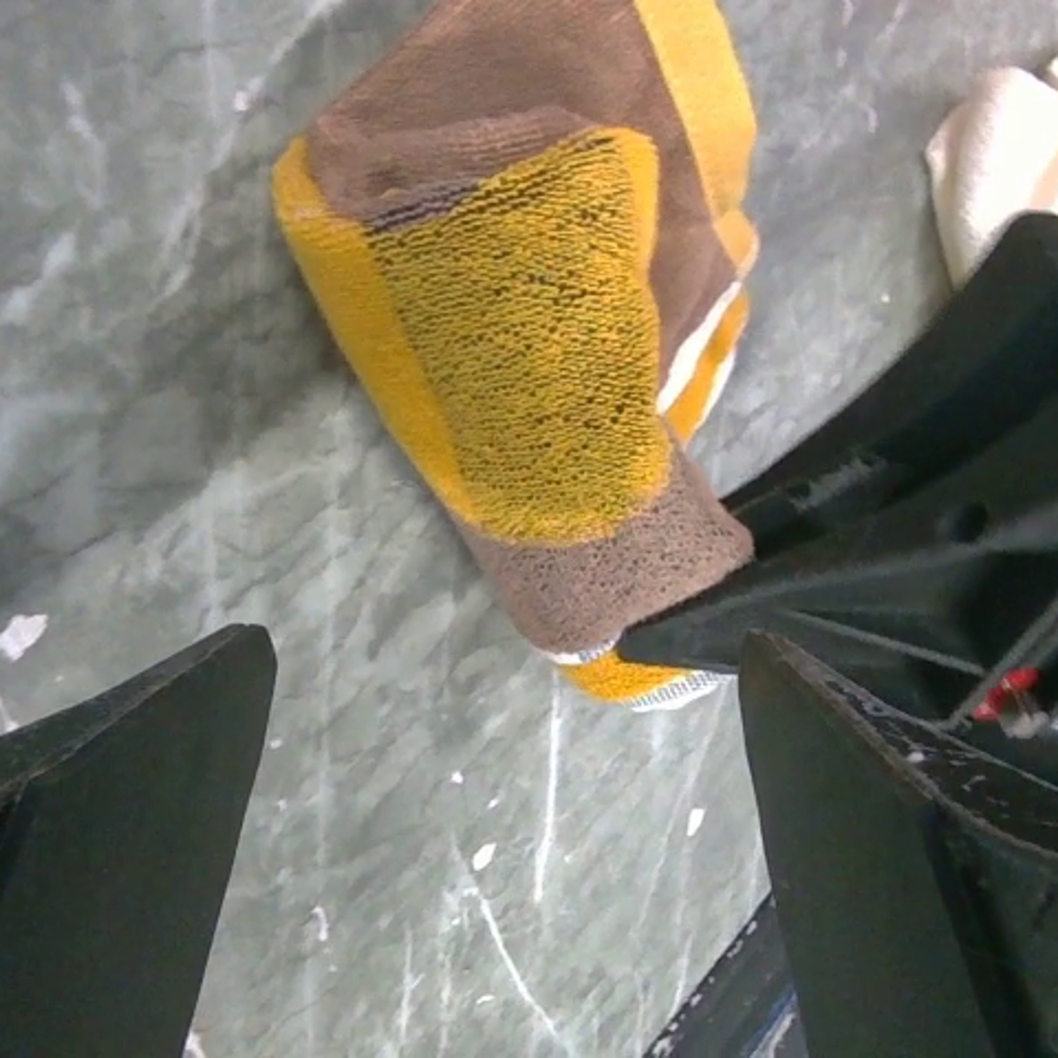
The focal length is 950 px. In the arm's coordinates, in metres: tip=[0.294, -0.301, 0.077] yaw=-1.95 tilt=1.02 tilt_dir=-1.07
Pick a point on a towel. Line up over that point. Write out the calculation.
Towel: at (1028, 148)
Going straight down, the gripper lands at: (264, 575)
Error right in the image ≈ 0.308 m
Error up in the image ≈ 0.129 m
Image right, in the arm's axes = (cos(yaw), sin(yaw)) = (cos(-1.95), sin(-1.95)) = (-0.370, -0.929)
Image up, in the arm's axes = (-sin(yaw), cos(yaw)) = (0.929, -0.370)
Move = error right * image right + error up * image up = 0.308 * (-0.370, -0.929) + 0.129 * (0.929, -0.370) = (0.006, -0.334) m
New position = tip + move = (0.294, -0.301) + (0.006, -0.334) = (0.300, -0.635) m
Length of the move = sqrt(0.006^2 + (-0.334)^2) = 0.334 m
Lined up before moving (within 0.02 m)? 0.334 >= 0.02, so no
